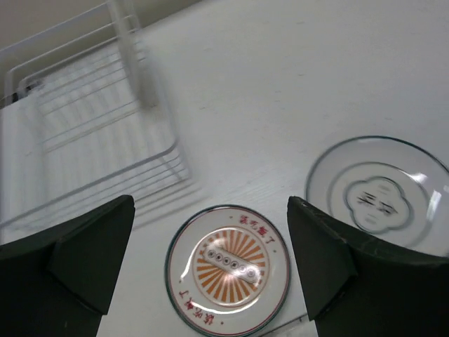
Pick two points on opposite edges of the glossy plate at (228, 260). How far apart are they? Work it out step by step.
Physical size ≈ 18.5 cm
Edge pixels: (165, 270), (290, 270)
Apparent size = 290 - 165 = 125 px
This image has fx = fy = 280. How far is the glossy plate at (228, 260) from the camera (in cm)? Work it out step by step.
Distance = focal length * physical size / apparent size = 280 * 18.5 / 125 = 41.4 cm
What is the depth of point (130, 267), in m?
0.434
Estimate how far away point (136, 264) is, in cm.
43.5
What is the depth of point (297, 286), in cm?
37.2
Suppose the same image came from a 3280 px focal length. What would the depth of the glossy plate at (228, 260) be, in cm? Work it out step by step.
Distance = focal length * physical size / apparent size = 3280 * 18.5 / 125 = 485.4 cm
